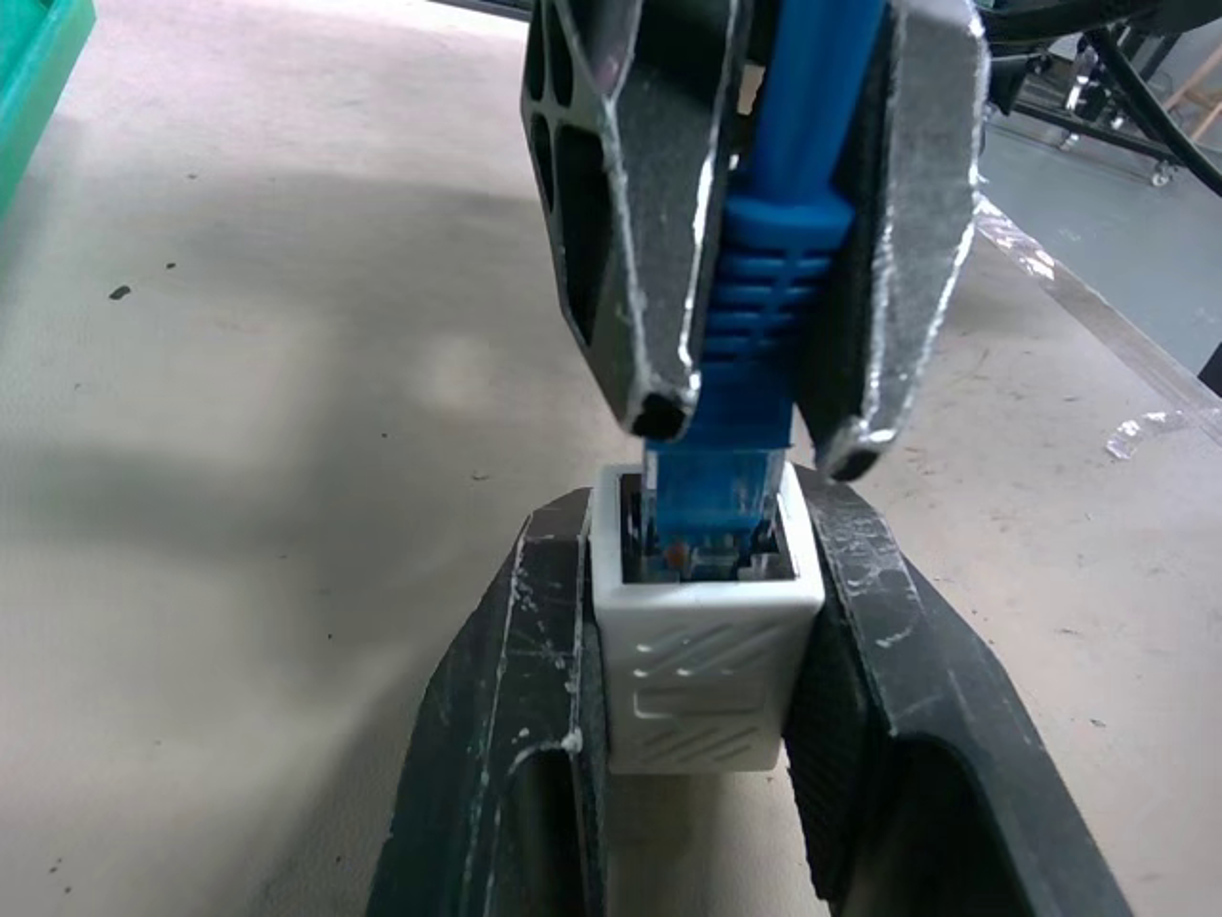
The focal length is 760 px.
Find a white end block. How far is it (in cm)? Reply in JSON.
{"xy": [701, 658], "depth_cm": 7.2}
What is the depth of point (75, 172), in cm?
15.3
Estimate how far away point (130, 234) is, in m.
0.143
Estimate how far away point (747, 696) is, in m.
0.076
